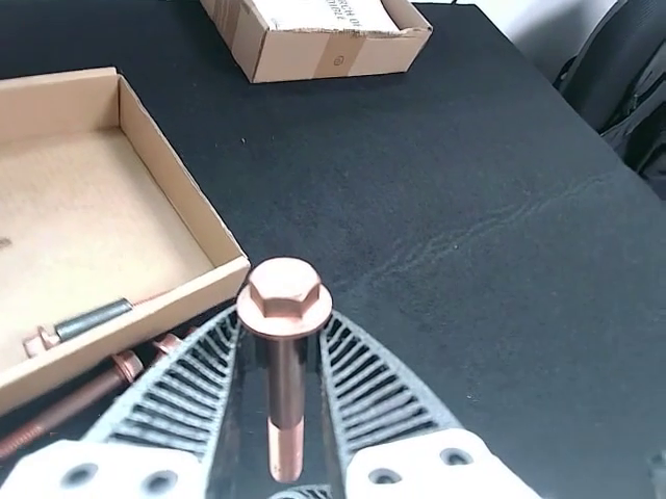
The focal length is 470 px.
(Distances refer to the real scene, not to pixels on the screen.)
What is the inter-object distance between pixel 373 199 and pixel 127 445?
0.325m

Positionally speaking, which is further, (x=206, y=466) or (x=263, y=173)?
(x=263, y=173)

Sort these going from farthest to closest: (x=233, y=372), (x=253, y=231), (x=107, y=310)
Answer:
(x=253, y=231), (x=107, y=310), (x=233, y=372)

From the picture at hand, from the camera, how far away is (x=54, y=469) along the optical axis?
0.071 meters

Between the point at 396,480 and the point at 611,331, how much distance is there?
0.414 m

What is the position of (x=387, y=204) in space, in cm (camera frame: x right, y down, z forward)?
(5.3, -3.2, 38.9)

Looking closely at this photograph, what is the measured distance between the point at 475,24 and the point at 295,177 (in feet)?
1.600

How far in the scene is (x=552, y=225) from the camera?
0.467 meters

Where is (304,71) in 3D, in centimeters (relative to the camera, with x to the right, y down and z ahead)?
(-1.7, -15.5, 42.5)

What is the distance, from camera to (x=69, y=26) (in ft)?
1.156

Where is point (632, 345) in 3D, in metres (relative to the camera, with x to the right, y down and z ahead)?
(0.267, 0.088, 0.410)

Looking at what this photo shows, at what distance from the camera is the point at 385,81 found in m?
0.499

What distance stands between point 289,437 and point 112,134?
9.65 inches

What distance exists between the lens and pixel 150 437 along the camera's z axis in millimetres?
82

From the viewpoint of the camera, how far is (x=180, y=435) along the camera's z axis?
83mm

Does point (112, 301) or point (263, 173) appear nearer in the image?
point (112, 301)

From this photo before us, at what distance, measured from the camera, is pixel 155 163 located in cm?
29.7

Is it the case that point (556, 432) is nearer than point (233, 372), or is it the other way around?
point (233, 372)

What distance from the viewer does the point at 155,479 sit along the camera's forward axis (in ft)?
0.234

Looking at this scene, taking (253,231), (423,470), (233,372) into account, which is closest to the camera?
(423,470)

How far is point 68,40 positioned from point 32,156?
0.396 feet

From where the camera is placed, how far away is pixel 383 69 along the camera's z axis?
49.4cm

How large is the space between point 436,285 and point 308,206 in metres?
0.114
